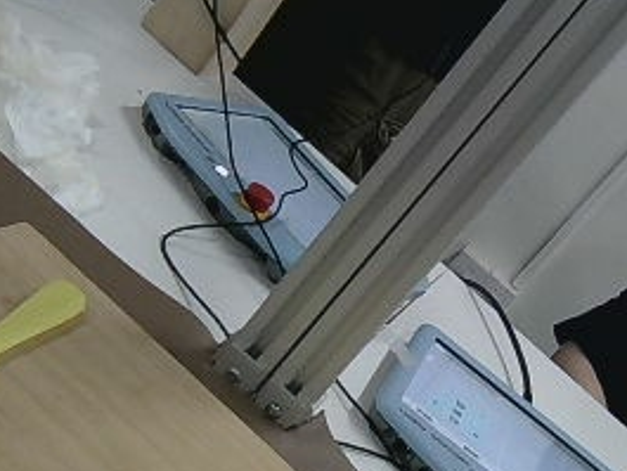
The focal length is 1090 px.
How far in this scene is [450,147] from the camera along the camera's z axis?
590mm

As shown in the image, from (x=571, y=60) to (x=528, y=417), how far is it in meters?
0.60

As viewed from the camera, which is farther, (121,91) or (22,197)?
(121,91)

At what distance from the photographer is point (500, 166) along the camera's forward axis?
58.3 centimetres

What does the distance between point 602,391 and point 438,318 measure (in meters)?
0.41

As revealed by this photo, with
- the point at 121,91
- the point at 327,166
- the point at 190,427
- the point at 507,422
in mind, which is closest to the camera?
the point at 190,427

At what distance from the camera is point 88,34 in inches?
48.33

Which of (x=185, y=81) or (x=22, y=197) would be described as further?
(x=185, y=81)

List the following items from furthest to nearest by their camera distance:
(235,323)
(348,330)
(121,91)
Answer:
(121,91) > (235,323) > (348,330)

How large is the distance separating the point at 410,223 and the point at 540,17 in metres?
0.13

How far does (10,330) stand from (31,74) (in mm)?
456

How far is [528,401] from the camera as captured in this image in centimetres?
114.8

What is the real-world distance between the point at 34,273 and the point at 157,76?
677 mm

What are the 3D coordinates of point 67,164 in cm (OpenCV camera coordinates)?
(-20.0, -5.7, 93.9)

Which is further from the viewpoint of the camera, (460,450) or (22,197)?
(460,450)

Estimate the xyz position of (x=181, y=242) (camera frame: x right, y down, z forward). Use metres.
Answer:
(-0.116, 0.007, 0.995)

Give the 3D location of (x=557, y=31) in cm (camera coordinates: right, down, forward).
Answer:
(12.4, -10.4, 55.8)

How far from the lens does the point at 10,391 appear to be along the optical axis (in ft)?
1.74

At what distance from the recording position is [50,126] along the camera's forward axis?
938mm

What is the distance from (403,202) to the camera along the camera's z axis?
0.60 m

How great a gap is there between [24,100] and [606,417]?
2.531 feet

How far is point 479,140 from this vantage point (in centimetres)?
58.3

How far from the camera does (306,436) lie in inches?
26.06
